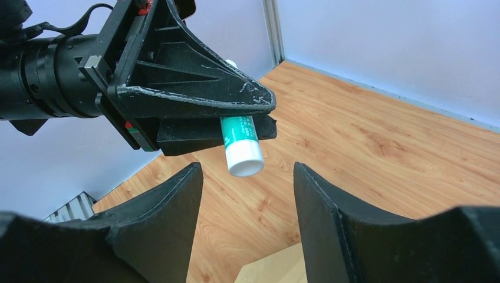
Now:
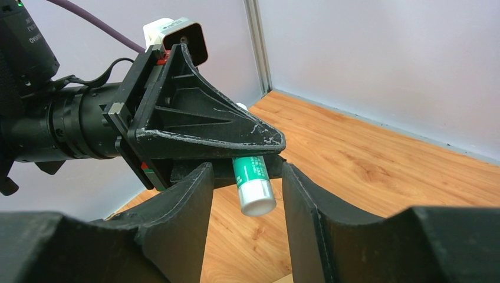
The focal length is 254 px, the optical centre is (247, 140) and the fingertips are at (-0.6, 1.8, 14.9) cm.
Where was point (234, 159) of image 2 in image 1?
[222, 118]
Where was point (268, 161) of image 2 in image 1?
[257, 121]
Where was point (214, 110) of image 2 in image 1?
[201, 67]
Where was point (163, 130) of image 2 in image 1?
[145, 87]
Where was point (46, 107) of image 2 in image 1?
[17, 56]
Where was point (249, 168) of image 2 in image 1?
[238, 128]
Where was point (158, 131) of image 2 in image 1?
[141, 87]
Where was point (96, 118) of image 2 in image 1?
[73, 72]
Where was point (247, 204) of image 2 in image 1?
[235, 164]
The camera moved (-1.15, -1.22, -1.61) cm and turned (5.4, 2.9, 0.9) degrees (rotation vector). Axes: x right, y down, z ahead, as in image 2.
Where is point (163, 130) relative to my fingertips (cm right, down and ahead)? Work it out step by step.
Match in image 1: (145, 87)
Lens distortion: small
Without the rotation = (145, 87) rotated by (-5.4, -2.9, -0.9) degrees = (131, 112)
Disparity in x = 131 - 163 = -32 px
Pixels from centre = 131 - 247 = -116 px
Depth = (focal length · move right - pixels from centre · move ahead) / disparity = (254 · (-1.15) - (-116) · (-1.61)) / (-32) = (-292.1 - 186.76) / (-32) = -478.86 / (-32) = 15.0 cm
Right of the camera = (x - centre x) · depth / focal length = (163 - 247) · 15.0 / 254 = -5.0 cm
Down from the camera = (y - centre y) · depth / focal length = (130 - 140) · 15.0 / 254 = -0.6 cm
Offset = (right, down, depth) - fingertips = (-5.0, -0.6, 15.0) - (-0.6, 1.8, 14.9) = (-4.4, -2.4, 0.1) cm
If I closed now, would that point be between the fingertips? no
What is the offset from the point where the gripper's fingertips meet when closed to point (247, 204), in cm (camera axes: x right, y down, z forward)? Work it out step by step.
Match in image 1: (235, 164)
Lens distortion: small
Without the rotation = (235, 164) rotated by (-5.4, -2.9, -0.9) degrees = (222, 189)
Disparity in x = 222 - 247 = -25 px
Pixels from centre = 222 - 247 = -25 px
Depth = (focal length · move right - pixels from centre · move ahead) / disparity = (254 · (-1.15) - (-25) · (-1.61)) / (-25) = (-292.1 - 40.25) / (-25) = -332.35 / (-25) = 13.3 cm
Right of the camera = (x - centre x) · depth / focal length = (247 - 247) · 13.3 / 254 = 0.0 cm
Down from the camera = (y - centre y) · depth / focal length = (204 - 140) · 13.3 / 254 = 3.4 cm
Offset = (right, down, depth) - fingertips = (0.0, 3.4, 13.3) - (-0.6, 1.8, 14.9) = (0.6, 1.6, -1.6) cm
If I closed now, would that point be between the fingertips? yes
